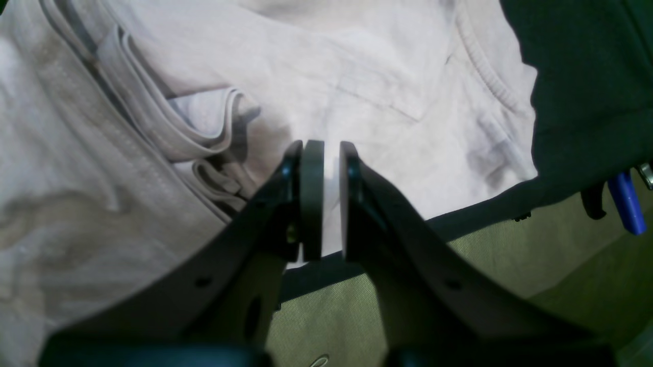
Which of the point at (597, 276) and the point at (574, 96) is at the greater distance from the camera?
The point at (597, 276) is further.

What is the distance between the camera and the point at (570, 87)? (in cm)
Somewhere near 19.2 cm.

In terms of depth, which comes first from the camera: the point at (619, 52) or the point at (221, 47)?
Going with the point at (221, 47).

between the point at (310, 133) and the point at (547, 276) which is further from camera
The point at (547, 276) sits farther back.

